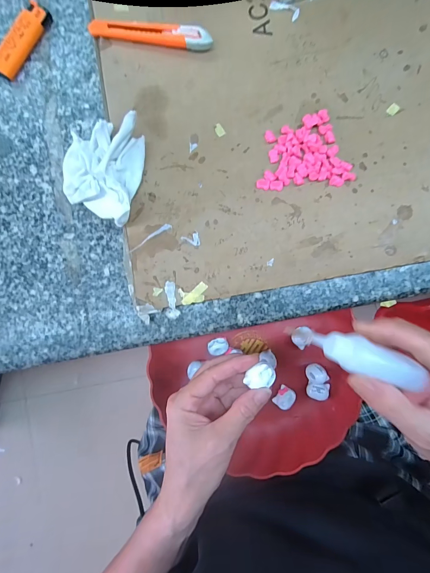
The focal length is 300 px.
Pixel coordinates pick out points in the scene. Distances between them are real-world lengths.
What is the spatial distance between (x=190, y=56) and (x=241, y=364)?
0.30 metres

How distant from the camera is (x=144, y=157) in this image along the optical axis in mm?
283

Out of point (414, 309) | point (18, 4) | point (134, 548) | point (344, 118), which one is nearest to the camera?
point (134, 548)

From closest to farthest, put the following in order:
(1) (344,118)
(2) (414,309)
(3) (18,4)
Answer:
(1) (344,118) → (3) (18,4) → (2) (414,309)

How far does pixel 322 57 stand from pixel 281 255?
19.5cm

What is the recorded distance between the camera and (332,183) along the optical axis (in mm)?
278

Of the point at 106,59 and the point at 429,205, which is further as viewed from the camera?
the point at 106,59

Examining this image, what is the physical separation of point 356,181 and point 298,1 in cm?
18.5

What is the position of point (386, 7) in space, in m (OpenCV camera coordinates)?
(0.162, -0.264, 0.287)

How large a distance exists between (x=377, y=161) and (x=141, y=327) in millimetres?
268

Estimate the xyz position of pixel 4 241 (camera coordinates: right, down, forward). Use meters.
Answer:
(-0.214, -0.046, 0.307)

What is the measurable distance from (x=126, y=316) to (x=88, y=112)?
0.21 metres

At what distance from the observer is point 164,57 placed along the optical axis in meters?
0.30

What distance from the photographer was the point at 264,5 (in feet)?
0.97

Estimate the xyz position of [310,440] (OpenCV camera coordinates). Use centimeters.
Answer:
(11.3, 18.2, 35.8)

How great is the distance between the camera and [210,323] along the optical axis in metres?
0.29

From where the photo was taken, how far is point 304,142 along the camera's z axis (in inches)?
10.95

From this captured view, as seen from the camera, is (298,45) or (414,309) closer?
(298,45)

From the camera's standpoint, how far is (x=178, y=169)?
28.8 centimetres

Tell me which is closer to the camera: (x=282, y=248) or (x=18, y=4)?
(x=282, y=248)

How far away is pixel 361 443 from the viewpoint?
354 millimetres

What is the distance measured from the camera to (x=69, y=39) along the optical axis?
12.44 inches

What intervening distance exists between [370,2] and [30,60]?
0.34 metres
